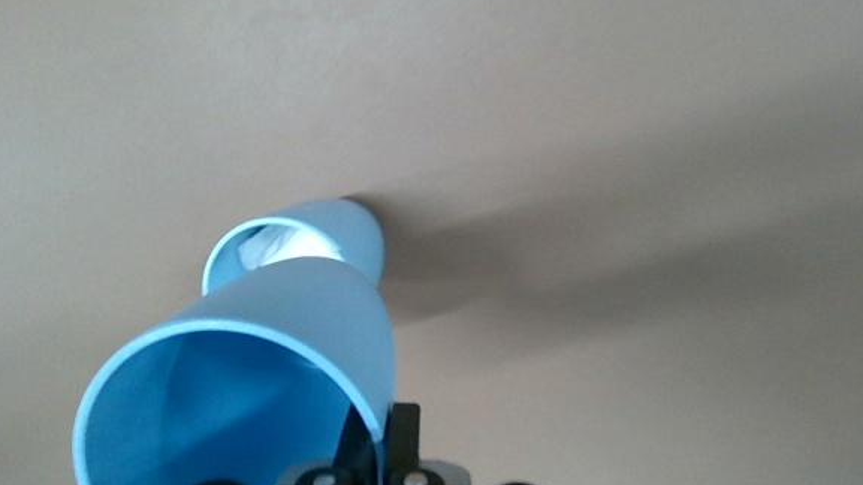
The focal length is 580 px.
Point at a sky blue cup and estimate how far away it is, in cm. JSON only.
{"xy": [240, 389], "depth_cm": 20.7}
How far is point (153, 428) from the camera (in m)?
0.17
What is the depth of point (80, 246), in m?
0.40
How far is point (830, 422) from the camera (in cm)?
35.9
